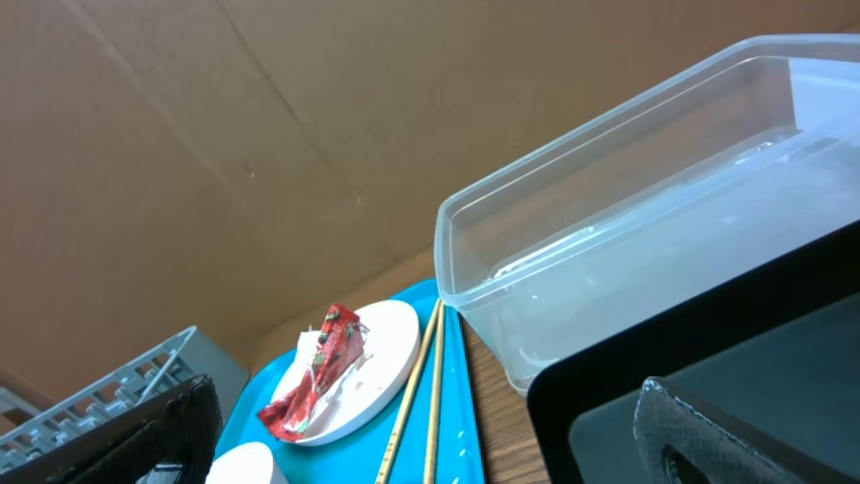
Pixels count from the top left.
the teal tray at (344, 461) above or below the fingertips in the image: below
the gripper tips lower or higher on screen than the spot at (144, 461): higher
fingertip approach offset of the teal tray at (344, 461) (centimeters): 18.2
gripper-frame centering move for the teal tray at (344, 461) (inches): left 2.8, then down 9.9
